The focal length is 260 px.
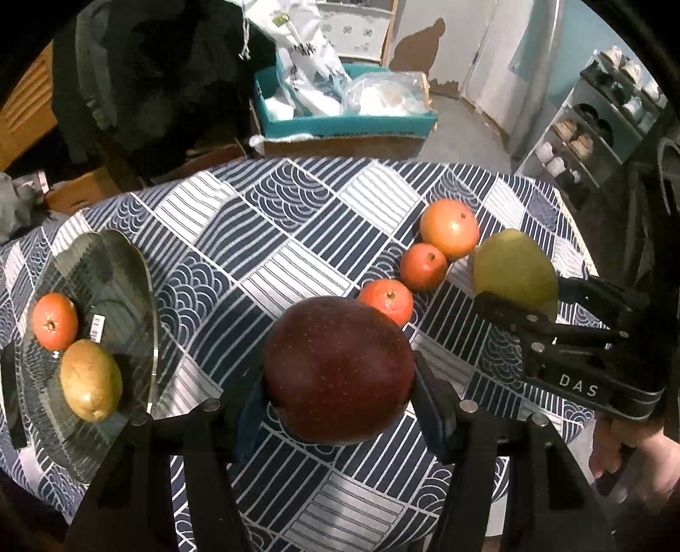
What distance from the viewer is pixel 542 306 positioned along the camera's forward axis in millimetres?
135

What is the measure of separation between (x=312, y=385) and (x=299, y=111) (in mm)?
509

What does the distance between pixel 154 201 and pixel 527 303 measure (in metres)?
0.352

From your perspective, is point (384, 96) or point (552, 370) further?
point (384, 96)

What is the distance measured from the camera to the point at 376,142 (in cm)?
45.2

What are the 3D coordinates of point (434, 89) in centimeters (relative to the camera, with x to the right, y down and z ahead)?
(64.1, -131.1, 128.5)

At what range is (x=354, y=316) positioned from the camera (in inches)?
3.83

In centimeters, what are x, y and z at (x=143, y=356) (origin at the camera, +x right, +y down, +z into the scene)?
(-17.5, 6.4, 18.0)

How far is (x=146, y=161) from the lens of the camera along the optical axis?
525 mm

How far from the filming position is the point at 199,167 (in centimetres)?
56.1

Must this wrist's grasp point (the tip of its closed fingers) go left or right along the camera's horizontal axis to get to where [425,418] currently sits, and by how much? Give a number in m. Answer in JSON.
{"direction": "right", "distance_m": 0.031}

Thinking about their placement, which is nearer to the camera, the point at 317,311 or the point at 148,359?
the point at 317,311

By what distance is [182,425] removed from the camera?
0.216 ft

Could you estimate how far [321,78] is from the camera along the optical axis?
37.5 centimetres

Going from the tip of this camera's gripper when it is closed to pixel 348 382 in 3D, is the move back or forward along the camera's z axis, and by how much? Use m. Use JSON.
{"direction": "back", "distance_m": 0.047}

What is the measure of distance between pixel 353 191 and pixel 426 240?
95mm

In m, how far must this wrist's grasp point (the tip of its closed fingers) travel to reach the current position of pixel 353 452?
0.103

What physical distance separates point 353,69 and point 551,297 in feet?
2.202

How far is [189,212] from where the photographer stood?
0.230 metres

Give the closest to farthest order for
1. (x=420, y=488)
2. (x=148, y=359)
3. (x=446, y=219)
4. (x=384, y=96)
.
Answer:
(x=420, y=488) → (x=148, y=359) → (x=446, y=219) → (x=384, y=96)

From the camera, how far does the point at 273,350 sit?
93 millimetres

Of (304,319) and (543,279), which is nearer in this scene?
(304,319)

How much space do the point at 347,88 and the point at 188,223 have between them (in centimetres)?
40.1

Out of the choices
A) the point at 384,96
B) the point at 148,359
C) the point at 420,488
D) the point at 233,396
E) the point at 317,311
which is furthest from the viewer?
the point at 384,96

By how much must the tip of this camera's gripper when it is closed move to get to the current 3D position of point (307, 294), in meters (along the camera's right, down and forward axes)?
(-0.026, -0.027, 0.093)

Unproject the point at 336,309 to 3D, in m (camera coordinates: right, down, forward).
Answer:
(-0.001, 0.009, 0.099)

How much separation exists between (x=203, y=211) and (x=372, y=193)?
0.600 feet
